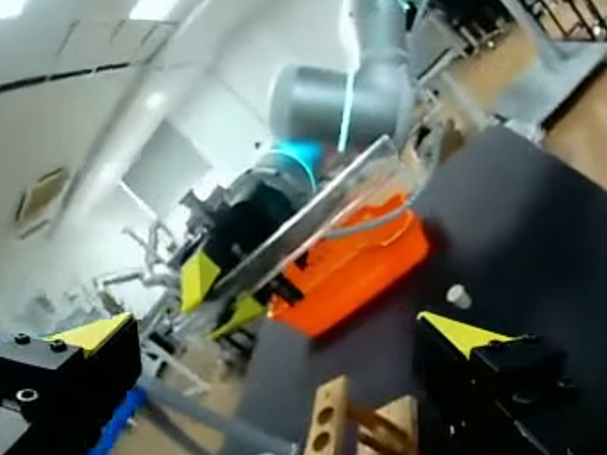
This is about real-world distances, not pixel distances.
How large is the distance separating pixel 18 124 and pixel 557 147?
367.4 centimetres

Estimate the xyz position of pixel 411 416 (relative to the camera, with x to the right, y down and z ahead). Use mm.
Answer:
(111, 194, 342)

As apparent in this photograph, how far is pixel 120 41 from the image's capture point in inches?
109.09

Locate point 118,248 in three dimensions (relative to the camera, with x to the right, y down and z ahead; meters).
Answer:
(-2.925, 0.404, 5.556)

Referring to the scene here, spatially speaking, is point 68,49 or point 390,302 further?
point 68,49

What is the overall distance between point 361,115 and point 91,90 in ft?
11.595

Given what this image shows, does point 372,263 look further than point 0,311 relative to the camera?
No

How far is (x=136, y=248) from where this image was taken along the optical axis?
19.205 feet

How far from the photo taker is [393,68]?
42.2cm

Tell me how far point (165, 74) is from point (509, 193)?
442.3cm

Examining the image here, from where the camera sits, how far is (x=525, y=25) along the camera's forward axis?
1.821 m

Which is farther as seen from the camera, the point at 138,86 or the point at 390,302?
the point at 138,86

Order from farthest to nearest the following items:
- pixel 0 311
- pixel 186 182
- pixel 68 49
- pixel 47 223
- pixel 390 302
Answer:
pixel 186 182 > pixel 47 223 > pixel 0 311 > pixel 68 49 > pixel 390 302

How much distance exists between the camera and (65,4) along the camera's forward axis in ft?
5.734

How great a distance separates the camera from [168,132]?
5661 millimetres

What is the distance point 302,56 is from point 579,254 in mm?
5100

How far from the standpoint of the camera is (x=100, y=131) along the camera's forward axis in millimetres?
3994

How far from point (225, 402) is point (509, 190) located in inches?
103.82

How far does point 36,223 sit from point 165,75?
2.576 metres

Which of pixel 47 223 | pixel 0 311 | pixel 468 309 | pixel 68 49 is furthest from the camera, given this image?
pixel 47 223

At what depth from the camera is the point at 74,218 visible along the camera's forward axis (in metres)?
5.224

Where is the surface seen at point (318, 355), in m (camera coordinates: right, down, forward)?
(0.027, 0.212, 0.600)

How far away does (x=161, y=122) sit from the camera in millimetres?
5541
